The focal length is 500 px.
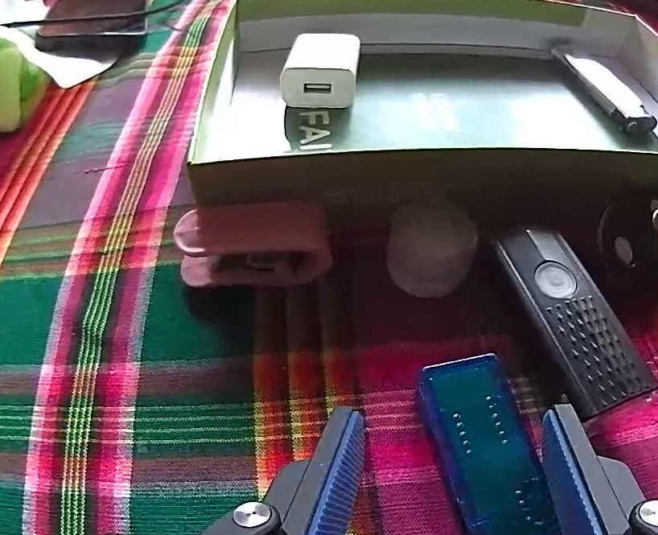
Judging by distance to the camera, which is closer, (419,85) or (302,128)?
(302,128)

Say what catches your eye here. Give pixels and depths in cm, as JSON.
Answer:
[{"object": "blue translucent case", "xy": [487, 461], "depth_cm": 10.7}]

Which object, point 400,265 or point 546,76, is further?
point 546,76

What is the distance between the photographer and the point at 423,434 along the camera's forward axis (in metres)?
0.127

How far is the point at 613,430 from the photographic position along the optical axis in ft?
0.398

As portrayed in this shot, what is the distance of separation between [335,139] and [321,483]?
148 mm

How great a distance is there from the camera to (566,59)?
0.244 metres

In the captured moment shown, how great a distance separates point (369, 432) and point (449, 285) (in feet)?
0.173

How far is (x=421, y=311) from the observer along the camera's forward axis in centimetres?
15.2

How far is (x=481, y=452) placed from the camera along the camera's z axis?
0.356 feet

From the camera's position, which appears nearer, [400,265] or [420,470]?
[420,470]

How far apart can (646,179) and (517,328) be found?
7.8 cm

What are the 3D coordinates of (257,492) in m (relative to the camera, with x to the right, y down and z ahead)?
(-0.021, 0.057, 0.119)

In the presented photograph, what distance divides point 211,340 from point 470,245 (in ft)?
0.277

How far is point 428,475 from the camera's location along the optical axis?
4.70 inches

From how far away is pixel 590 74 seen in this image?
9.00 inches

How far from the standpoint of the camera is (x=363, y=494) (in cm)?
11.7

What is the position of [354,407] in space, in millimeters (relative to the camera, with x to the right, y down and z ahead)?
(6, 38, 133)
